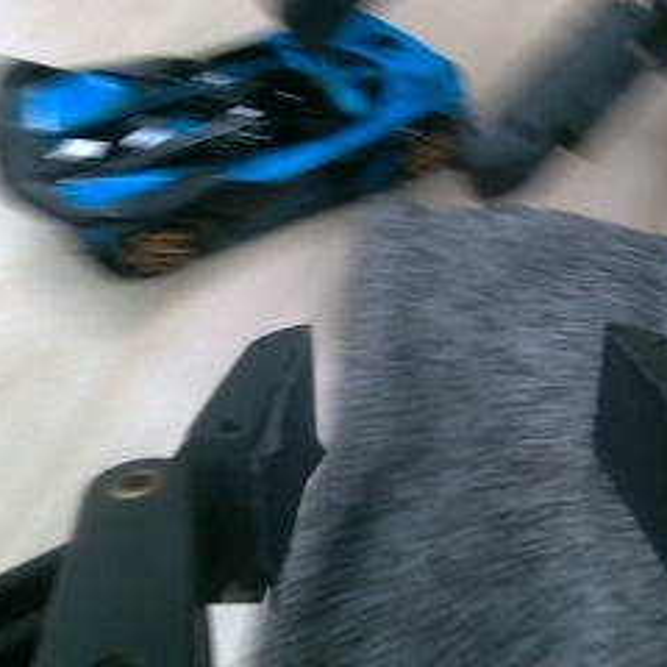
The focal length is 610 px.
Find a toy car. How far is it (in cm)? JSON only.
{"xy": [173, 154], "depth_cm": 17.0}
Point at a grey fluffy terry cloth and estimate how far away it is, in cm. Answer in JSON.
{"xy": [471, 557], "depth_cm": 12.3}
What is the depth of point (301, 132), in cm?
18.1
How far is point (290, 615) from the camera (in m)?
0.110
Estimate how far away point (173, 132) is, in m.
0.173
